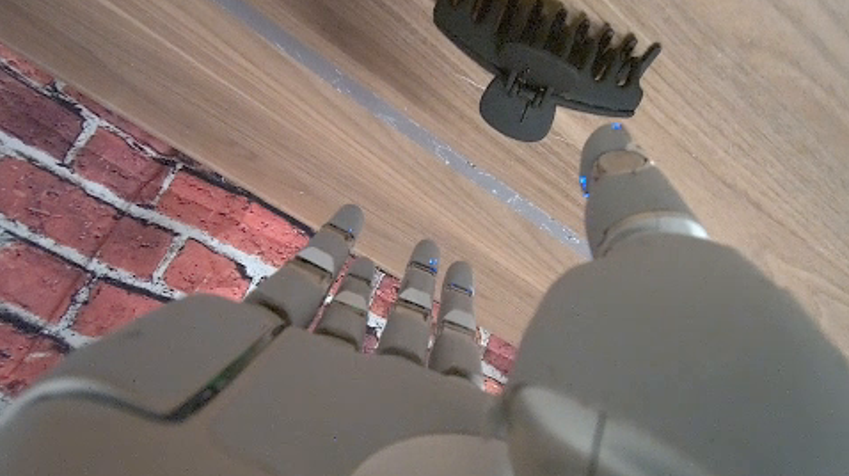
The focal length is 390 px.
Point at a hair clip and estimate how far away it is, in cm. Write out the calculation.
Pixel: (544, 52)
Opposite edges: (434, 19), (633, 113)
Span in the image = √((633 − 434)² + (113 − 19)²) = 220 px
Actual span ≈ 10.7 cm
Distance = focal length × actual span / span in the image = 390 × 10.7 / 220 = 19.0 cm
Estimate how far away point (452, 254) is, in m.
0.443
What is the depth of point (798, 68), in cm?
18.4
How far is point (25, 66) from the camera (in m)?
0.431
